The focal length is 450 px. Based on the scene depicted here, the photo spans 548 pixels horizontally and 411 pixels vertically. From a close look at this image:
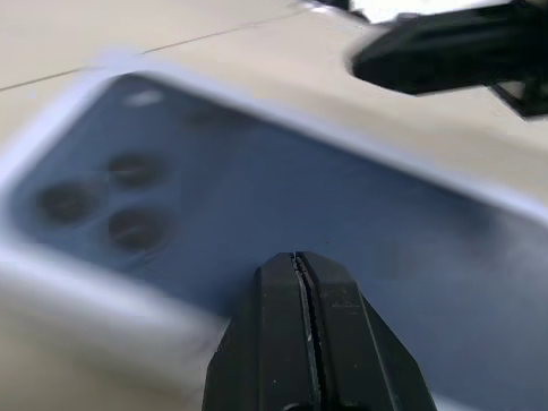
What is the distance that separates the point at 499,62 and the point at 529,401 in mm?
130

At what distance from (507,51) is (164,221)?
0.148 m

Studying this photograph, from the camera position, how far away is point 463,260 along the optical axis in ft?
0.435

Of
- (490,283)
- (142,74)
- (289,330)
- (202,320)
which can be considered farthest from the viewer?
(142,74)

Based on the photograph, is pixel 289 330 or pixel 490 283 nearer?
pixel 289 330

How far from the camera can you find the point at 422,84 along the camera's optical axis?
0.596ft

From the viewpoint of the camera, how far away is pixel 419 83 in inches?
7.15

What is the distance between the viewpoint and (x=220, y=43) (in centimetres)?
35.9

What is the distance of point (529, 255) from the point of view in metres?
0.144

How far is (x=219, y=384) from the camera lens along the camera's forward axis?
0.060 m

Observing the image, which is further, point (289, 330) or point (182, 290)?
point (182, 290)

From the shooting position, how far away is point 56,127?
131mm

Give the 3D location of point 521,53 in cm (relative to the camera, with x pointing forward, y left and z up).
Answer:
(17.8, -9.5, 5.8)

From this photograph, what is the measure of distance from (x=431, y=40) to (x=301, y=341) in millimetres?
153

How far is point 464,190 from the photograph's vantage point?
169 mm

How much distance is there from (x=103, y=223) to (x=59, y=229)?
0.037 ft

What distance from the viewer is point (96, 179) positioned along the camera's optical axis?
11.8 centimetres

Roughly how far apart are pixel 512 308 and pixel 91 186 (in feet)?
0.390

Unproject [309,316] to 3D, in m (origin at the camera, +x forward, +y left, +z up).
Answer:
(0.069, -0.006, -0.017)

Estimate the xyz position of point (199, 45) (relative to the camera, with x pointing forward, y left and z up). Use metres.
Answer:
(0.342, 0.057, 0.121)

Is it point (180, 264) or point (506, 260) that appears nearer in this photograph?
point (180, 264)

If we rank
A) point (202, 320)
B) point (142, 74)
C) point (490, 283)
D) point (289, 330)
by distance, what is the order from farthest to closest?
point (142, 74) → point (490, 283) → point (202, 320) → point (289, 330)

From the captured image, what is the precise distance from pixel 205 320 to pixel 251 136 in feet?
0.234
